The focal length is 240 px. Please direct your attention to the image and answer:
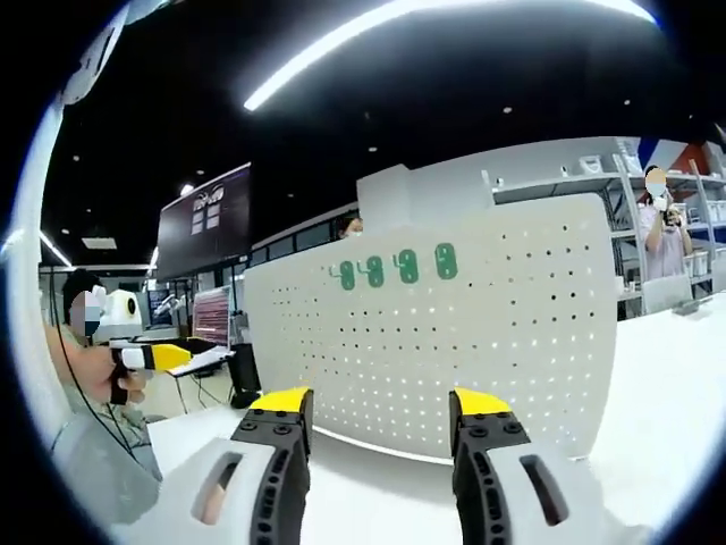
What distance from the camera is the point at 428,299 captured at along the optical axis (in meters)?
0.303

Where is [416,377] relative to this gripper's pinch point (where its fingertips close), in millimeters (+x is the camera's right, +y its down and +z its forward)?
(45, 81, 186)

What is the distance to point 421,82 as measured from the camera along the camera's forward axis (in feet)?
5.156

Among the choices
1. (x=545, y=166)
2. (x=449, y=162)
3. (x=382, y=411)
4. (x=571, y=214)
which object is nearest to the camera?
(x=571, y=214)

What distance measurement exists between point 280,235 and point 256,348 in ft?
15.197

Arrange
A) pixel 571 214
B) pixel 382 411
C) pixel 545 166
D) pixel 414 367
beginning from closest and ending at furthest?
1. pixel 571 214
2. pixel 414 367
3. pixel 382 411
4. pixel 545 166

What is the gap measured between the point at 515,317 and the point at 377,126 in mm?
2581

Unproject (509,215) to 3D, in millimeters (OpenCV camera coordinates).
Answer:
(157, -76, 245)

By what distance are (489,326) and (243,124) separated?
8.671 ft

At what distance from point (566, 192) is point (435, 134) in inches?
63.23

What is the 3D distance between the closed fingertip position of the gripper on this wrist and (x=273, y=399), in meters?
0.069

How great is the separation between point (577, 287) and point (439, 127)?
2661 mm

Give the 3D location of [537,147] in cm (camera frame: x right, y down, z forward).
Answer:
(193.9, -160.1, 208.9)

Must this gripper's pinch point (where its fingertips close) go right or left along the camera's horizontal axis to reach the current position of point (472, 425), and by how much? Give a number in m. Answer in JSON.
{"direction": "right", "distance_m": 0.023}

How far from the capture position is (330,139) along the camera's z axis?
7.639 ft

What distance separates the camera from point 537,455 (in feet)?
0.140

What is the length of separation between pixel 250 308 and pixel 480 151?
3.090m

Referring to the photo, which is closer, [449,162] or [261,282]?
[261,282]

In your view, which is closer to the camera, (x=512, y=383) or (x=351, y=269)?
(x=512, y=383)

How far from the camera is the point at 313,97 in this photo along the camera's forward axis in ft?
5.440

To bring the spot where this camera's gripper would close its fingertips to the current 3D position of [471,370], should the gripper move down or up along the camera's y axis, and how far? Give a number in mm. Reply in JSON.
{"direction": "down", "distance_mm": 61}

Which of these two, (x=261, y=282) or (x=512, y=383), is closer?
(x=512, y=383)

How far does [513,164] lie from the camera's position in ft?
7.482

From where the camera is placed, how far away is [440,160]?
9.315 ft

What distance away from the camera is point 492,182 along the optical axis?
2433 millimetres

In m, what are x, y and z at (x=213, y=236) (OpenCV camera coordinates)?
(-0.566, -0.149, 0.687)

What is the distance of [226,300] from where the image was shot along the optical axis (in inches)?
29.77
